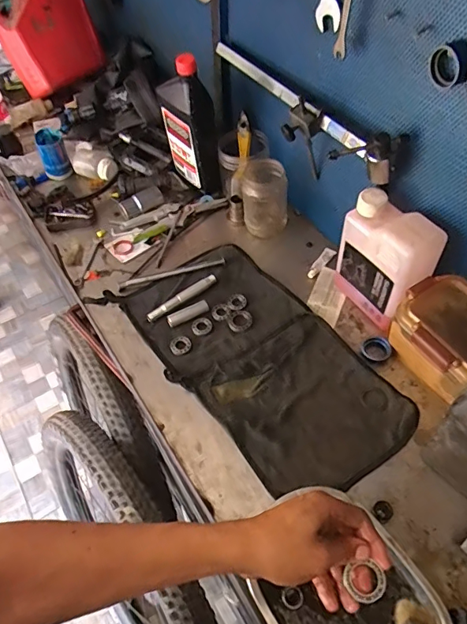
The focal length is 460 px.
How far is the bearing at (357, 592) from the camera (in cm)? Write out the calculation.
Opposite edges: (365, 560), (365, 605)
Physical span ≈ 4.1 cm
Apparent span = 605 - 560 = 45 px
Distance from the camera = focal length × physical span / apparent span = 460 × 4.1 / 45 = 41.9 cm
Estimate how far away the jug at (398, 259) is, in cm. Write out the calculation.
Opposite edges: (420, 213), (354, 304)
Physical span ≈ 15.7 cm
Apparent span = √((420 - 354)² + (304 - 213)²) = 112 px
Distance from the camera = focal length × physical span / apparent span = 460 × 15.7 / 112 = 64.5 cm
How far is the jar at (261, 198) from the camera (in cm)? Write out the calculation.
Opposite edges: (264, 158), (264, 238)
Physical span ≈ 13.8 cm
Apparent span = 238 - 158 = 80 px
Distance from the camera = focal length × physical span / apparent span = 460 × 13.8 / 80 = 79.3 cm
